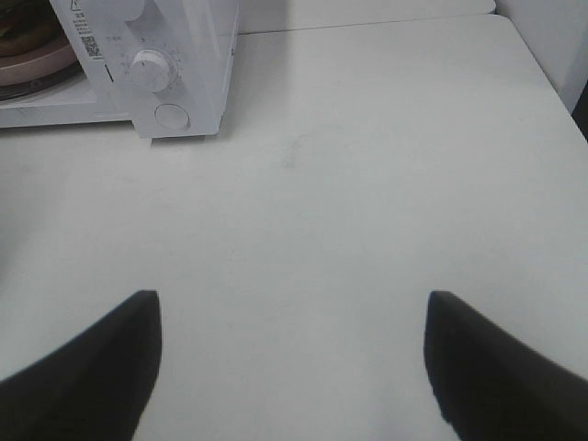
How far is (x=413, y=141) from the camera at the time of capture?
509 millimetres

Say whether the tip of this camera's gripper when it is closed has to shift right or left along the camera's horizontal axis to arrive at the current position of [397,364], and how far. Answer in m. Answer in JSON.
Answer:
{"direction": "right", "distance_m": 0.077}

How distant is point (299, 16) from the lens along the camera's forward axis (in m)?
0.718

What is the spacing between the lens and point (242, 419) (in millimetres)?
330

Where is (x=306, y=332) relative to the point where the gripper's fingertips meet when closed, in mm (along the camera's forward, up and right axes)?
(249, -73, 9)

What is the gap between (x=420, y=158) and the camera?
0.492 meters

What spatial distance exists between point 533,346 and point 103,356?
348mm

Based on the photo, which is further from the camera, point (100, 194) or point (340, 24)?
point (340, 24)

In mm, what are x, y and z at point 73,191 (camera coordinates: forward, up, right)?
(501, 13, -239)

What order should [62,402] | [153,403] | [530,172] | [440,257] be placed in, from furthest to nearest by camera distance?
[530,172]
[440,257]
[153,403]
[62,402]

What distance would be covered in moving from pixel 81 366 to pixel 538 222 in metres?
0.432

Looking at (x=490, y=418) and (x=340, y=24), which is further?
(x=340, y=24)

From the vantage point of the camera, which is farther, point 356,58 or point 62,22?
point 356,58

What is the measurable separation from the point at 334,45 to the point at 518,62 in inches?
9.55

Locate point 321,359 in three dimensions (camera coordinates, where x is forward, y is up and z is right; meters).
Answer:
(0.354, -0.121, 0.020)

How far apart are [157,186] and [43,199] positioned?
0.122 meters

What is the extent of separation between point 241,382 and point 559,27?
536 millimetres

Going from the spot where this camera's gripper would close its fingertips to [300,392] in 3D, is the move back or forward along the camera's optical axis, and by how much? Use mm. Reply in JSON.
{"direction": "forward", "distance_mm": 218}

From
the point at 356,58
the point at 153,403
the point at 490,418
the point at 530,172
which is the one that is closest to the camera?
the point at 490,418

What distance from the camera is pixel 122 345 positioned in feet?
0.303

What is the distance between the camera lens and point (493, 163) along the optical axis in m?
0.478

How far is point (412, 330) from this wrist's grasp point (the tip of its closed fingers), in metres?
0.269

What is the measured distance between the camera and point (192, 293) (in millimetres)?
403

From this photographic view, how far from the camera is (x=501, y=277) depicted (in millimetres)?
389

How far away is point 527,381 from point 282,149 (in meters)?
0.454

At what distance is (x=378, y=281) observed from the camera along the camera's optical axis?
1.297 feet

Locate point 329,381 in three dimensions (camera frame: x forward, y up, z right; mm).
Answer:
(342, -133, 26)
